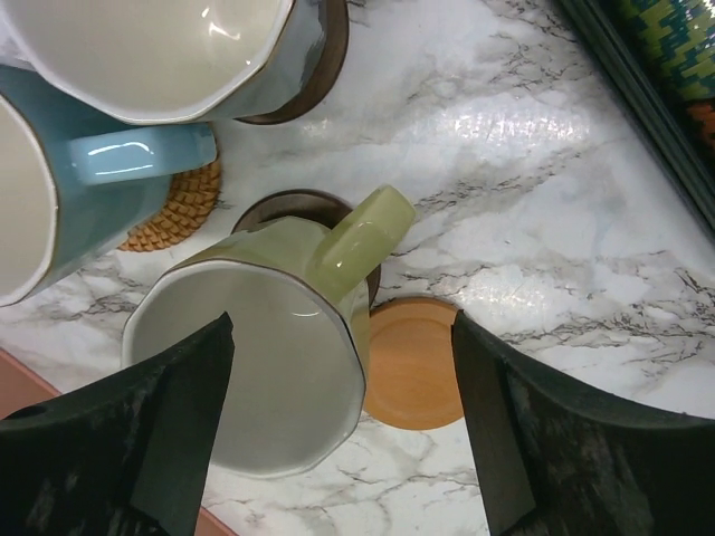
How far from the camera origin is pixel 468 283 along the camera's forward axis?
0.836 ft

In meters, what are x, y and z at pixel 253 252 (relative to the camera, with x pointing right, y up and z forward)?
(-0.035, 0.006, 0.144)

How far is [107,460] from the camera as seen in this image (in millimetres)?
75

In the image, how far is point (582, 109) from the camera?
0.22 meters

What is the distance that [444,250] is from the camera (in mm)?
250

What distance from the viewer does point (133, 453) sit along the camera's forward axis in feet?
0.27

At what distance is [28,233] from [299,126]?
13.4 cm

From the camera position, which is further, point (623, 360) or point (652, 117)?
point (623, 360)

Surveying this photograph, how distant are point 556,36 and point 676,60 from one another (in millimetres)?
55

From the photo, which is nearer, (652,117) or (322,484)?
(652,117)

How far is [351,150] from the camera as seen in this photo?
235 mm

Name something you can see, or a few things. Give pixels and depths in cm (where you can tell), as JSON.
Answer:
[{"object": "yellowish cup", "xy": [268, 357]}, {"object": "dark brown coaster", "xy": [279, 207], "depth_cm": 24.2}, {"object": "tan coaster", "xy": [419, 363], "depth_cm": 26.7}]

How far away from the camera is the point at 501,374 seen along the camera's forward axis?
0.10 m

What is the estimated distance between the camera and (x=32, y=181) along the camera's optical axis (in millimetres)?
130

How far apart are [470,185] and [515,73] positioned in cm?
5.9

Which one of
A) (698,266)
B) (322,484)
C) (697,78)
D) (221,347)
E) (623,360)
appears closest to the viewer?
(221,347)

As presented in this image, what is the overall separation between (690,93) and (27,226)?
0.867ft

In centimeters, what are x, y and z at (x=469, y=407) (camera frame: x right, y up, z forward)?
(3.2, -4.0, 12.7)
